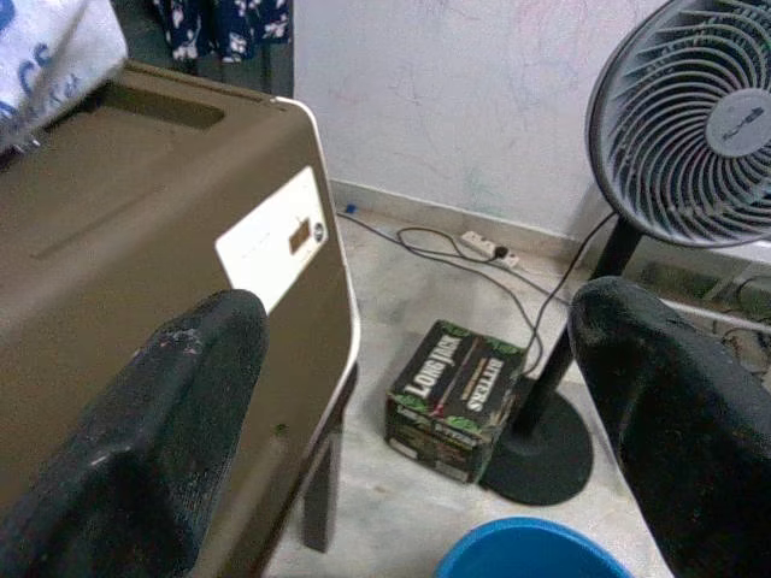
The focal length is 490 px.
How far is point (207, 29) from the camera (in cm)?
83.0
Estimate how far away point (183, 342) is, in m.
0.071
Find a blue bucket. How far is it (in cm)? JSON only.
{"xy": [494, 547], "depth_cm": 60.3}
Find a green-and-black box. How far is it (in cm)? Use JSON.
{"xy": [453, 396], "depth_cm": 84.0}
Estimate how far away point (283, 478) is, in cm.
28.7
